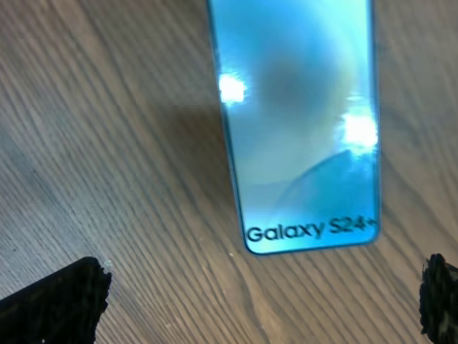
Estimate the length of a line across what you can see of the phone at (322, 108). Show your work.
Real size ~ 7.6 cm
Endpoints: (223, 114), (377, 106)
Apparent size = sqrt((377 - 223)**2 + (114 - 106)**2) = 154 px
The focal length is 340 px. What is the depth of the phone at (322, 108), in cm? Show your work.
Distance from the camera = focal length * real size / apparent size = 340 * 7.6 / 154 = 16.8 cm
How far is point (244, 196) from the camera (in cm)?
17.7
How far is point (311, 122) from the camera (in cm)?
16.6
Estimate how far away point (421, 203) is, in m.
0.189
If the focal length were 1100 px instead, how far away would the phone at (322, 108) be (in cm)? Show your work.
Distance from the camera = focal length * real size / apparent size = 1100 * 7.6 / 154 = 54.3 cm
